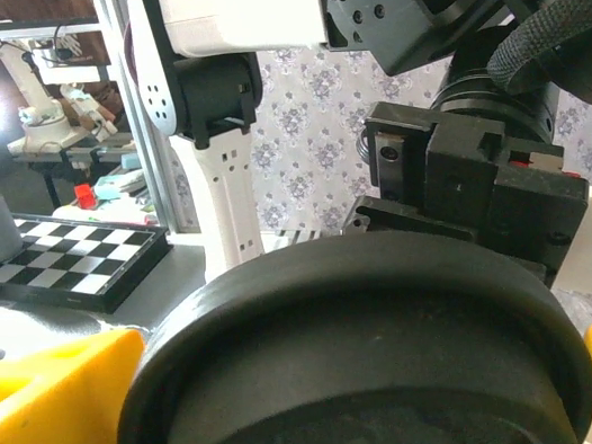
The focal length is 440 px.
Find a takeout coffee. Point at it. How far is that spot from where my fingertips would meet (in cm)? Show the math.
Where the fingertips would meet: pixel (365, 348), depth ~ 9.3 cm
Takeout coffee: pixel (359, 363), depth ~ 6.4 cm
Ahead = object depth - fingertip depth = 6.4 - 9.3 = -2.9 cm
Right of the fingertips ~ -0.1 cm
Down from the fingertips ~ -0.9 cm
Straight-line distance = sqrt(ahead**2 + right**2 + down**2) = sqrt((-2.9)**2 + (-0.1)**2 + (-0.9)**2) = 3.0 cm
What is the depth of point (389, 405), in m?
0.063
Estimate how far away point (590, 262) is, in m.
0.141
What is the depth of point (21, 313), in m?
0.673
